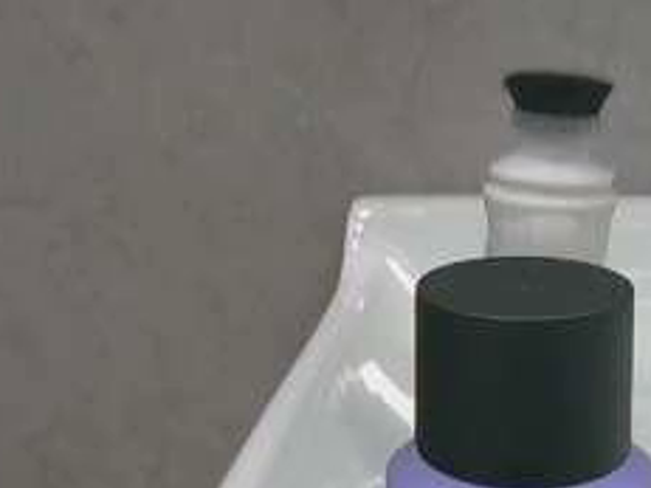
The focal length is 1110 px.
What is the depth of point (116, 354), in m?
0.580
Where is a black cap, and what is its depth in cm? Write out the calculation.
Location: (525, 339)
Opposite edges: (415, 372), (629, 372)
Size in the image = 629 - 415 = 214 px
True size ≈ 3.6 cm
Depth = focal length · true size / size in the image = 1110 · 3.6 / 214 = 18.7 cm
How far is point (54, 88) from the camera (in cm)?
54.1
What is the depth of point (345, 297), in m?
0.473
